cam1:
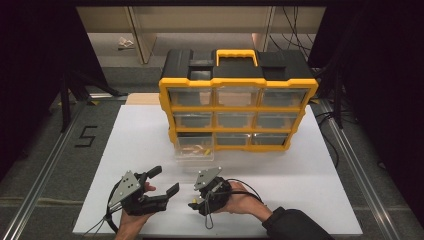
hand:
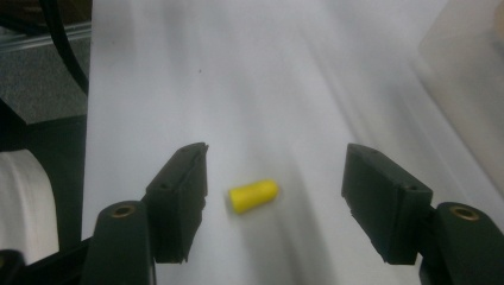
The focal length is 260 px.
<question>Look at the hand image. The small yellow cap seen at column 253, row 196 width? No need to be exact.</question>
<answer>0.01 meters</answer>
